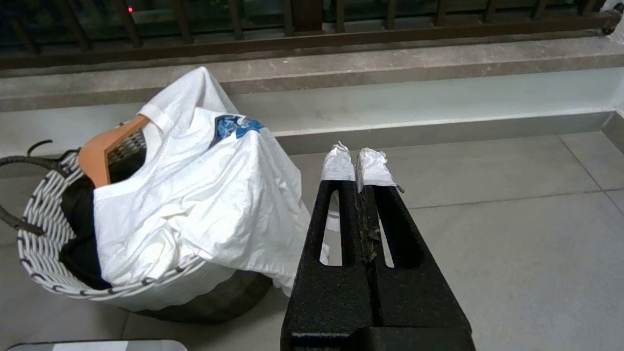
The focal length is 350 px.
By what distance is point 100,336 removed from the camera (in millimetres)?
726

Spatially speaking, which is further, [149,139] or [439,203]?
[439,203]

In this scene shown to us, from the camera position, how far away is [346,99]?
0.931 metres

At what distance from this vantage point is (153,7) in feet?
2.766

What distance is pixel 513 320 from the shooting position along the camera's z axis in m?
0.685

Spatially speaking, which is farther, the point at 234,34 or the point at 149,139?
the point at 234,34

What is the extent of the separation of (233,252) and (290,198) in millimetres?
139

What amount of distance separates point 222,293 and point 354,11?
2.362 feet

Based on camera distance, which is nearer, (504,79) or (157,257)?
(157,257)

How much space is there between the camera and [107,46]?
0.879 metres

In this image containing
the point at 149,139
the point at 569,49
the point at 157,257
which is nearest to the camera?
the point at 157,257

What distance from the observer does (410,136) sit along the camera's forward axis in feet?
3.328

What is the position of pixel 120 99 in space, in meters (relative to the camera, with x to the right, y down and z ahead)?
(-0.471, -0.187, 0.865)

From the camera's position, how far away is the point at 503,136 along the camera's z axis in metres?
1.029

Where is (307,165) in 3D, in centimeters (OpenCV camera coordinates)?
(-1.2, -3.1, 102.0)

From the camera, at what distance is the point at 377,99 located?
0.936m

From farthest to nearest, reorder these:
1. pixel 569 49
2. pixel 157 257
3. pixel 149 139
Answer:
1. pixel 569 49
2. pixel 149 139
3. pixel 157 257

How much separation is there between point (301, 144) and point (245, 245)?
565 mm

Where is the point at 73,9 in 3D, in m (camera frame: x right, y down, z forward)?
(-0.564, -0.394, 0.833)

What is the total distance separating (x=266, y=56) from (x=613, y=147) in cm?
103.7

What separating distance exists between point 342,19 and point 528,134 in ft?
2.176

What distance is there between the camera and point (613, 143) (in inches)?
39.10

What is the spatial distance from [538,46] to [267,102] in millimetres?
714
